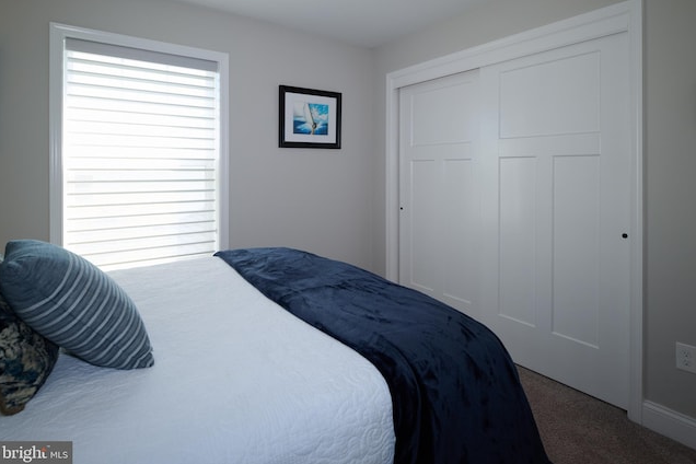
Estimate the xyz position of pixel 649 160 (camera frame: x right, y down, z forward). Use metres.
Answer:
(1.48, -0.35, 2.14)

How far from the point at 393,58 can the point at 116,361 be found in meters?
3.45

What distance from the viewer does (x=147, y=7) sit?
2926 millimetres

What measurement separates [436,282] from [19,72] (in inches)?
125

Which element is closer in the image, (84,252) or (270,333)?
(270,333)

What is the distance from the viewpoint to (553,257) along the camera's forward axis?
8.86 feet

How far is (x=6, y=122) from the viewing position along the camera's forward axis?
2.54 metres

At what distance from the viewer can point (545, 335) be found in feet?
9.06

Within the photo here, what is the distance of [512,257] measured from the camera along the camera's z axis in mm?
2940

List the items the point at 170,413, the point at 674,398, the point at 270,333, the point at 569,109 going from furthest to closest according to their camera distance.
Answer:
1. the point at 569,109
2. the point at 674,398
3. the point at 270,333
4. the point at 170,413

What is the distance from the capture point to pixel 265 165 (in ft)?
11.6

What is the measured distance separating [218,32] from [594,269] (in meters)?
3.00

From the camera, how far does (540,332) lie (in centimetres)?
279

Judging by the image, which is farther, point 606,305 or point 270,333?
point 606,305

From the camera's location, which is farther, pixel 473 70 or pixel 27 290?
pixel 473 70

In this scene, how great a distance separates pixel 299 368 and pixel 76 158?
2.47 meters

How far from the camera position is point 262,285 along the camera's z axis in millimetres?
1905

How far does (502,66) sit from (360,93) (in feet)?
4.82

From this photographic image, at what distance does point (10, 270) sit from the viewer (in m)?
0.92

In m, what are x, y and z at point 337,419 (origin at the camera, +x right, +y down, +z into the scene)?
(-0.02, 0.43, 1.00)

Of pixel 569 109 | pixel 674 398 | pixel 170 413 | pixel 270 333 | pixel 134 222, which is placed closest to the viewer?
pixel 170 413

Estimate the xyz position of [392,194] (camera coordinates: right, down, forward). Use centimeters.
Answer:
(40, -34, 393)

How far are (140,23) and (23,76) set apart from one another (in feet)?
2.58
